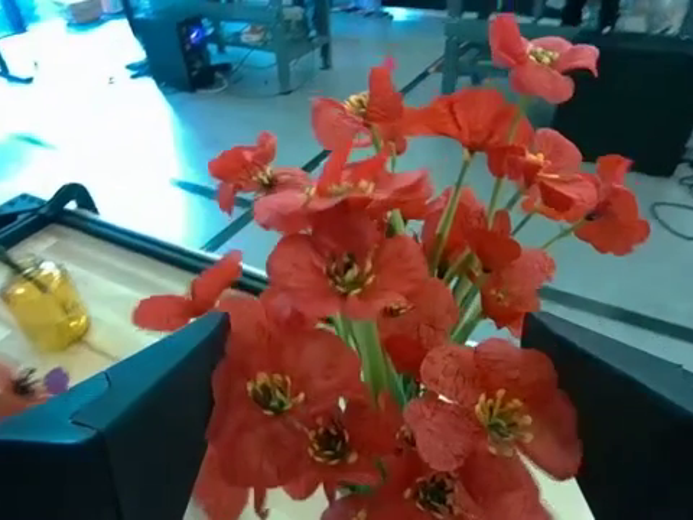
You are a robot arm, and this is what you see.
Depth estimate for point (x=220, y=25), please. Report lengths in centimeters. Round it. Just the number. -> 340
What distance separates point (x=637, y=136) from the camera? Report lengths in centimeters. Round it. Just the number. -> 223
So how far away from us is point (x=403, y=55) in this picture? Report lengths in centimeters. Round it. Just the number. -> 386
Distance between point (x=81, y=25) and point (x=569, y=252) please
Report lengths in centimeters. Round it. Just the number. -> 488
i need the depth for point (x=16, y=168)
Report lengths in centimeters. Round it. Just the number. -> 272
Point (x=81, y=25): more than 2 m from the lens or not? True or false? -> True
